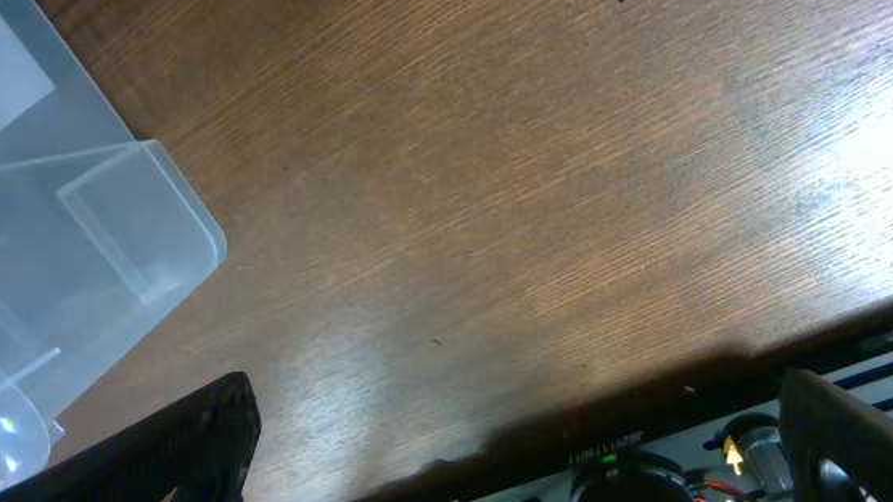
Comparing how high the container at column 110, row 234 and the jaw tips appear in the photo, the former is higher.
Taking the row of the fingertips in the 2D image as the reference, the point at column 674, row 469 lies below it.
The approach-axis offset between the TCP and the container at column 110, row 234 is 18.4 centimeters.
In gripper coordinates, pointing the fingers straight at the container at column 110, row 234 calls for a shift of 22.3 centimeters to the left and 6.1 centimeters down.
